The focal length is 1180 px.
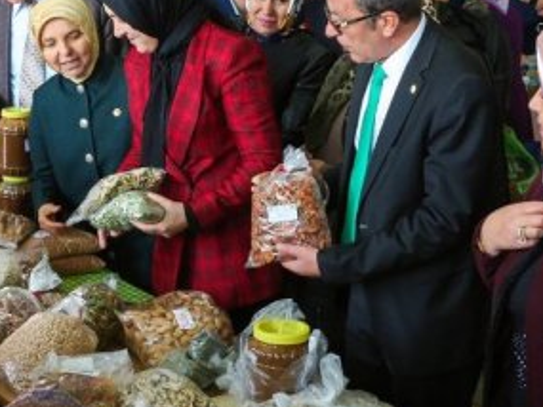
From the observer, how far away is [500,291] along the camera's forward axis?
2356 mm

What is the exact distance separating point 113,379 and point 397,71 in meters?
0.94

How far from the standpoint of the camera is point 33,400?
1353mm

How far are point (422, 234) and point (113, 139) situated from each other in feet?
3.32

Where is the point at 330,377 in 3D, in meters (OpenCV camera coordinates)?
(0.11, 0.33, 2.29)

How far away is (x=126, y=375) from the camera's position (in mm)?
2387

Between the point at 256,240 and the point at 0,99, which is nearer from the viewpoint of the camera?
the point at 256,240

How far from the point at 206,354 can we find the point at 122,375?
18cm

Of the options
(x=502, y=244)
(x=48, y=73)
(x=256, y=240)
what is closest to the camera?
(x=502, y=244)

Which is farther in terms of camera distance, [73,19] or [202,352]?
[73,19]

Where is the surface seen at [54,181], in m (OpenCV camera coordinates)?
(-0.63, -0.06, 3.38)

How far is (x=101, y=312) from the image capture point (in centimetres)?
264

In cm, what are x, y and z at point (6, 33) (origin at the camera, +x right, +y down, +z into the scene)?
(-102, -66, 446)

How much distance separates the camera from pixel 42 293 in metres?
2.89

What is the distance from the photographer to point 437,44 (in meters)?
2.65

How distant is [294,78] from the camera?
3.97m

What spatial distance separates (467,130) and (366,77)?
38 centimetres

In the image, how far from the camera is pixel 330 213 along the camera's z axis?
299 centimetres

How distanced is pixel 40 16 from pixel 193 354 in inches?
45.1

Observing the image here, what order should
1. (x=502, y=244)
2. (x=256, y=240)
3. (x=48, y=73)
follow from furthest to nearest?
(x=48, y=73), (x=256, y=240), (x=502, y=244)

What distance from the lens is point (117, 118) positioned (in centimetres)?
321

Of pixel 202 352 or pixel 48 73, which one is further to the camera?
pixel 48 73

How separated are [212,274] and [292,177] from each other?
0.51 m
